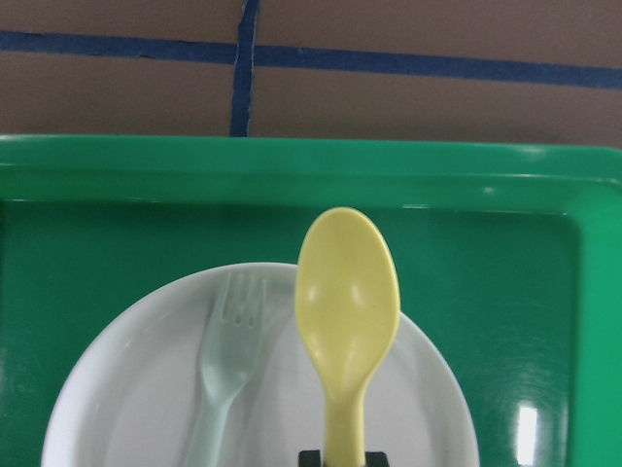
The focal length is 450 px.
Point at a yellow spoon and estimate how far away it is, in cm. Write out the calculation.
Position in the image: (346, 277)
Edges: (301, 337), (394, 337)
Span in pixels = 394 - 301 = 93 px
Physical span: about 3.4 cm
Distance = focal length * physical span / span in pixels = 450 * 3.4 / 93 = 16.5 cm
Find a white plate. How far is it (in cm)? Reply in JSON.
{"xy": [123, 408], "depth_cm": 20.5}
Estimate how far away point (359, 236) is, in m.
0.171
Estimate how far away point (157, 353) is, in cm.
20.6
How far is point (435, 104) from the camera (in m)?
0.218
